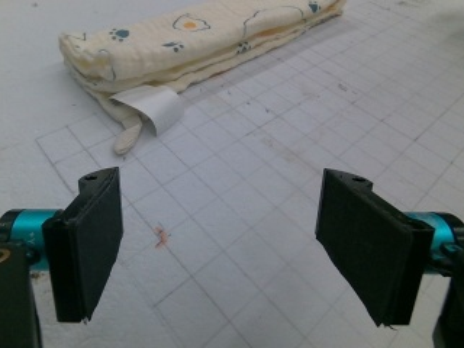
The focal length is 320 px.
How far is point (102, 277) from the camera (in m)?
0.08
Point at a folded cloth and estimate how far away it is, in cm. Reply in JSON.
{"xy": [195, 39], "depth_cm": 22.0}
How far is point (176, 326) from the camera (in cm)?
12.6
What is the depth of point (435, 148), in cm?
21.0
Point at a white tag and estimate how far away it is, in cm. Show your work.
Position in the image: (154, 109)
Opposite edges: (134, 87), (175, 120)
Apparent span = sqrt((175 - 134)**2 + (120 - 87)**2) = 53 px
Physical span ~ 3.4 cm
Depth = focal length * physical span / apparent span = 320 * 3.4 / 53 = 20.5 cm
